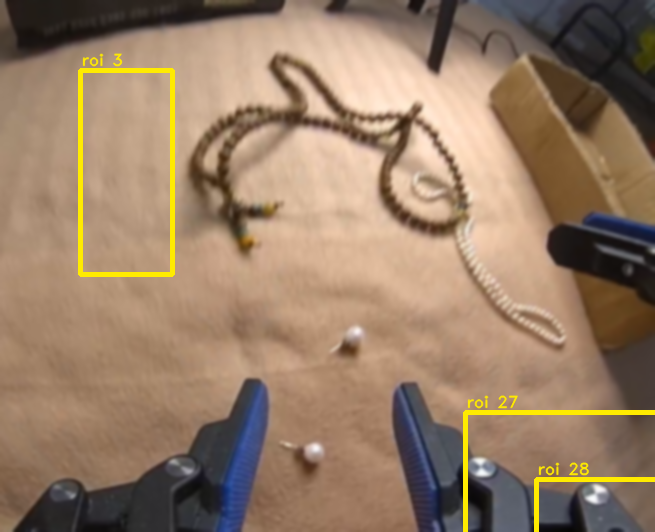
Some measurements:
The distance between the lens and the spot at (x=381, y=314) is 0.20 metres.
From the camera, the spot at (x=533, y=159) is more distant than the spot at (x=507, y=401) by 0.09 metres.
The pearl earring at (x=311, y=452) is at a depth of 0.15 metres.
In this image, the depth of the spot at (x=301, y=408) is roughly 0.17 metres.
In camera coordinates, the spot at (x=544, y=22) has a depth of 1.68 metres.
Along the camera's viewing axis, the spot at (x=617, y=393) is 0.23 metres out.
